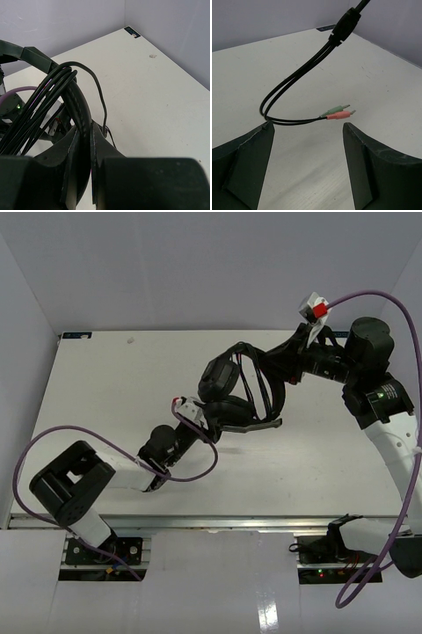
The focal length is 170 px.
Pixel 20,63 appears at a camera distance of 81.5 cm.
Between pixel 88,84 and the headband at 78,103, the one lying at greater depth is pixel 88,84.
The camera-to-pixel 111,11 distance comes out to 86.2 cm.
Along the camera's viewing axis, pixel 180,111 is 61.2 cm out.
